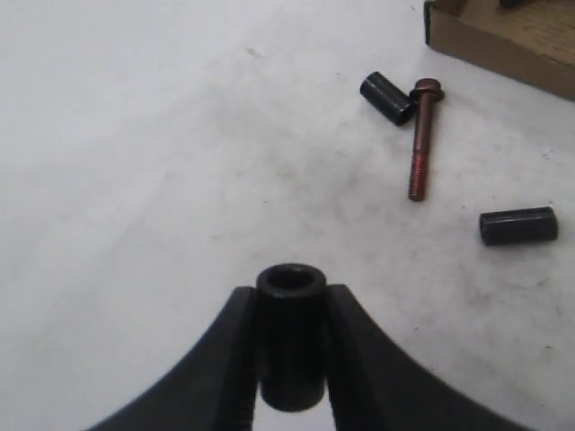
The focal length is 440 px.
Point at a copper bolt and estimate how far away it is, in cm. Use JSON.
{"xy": [428, 92], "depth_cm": 26.5}
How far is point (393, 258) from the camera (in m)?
0.255
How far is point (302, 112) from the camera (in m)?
0.301
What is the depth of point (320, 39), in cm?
31.5
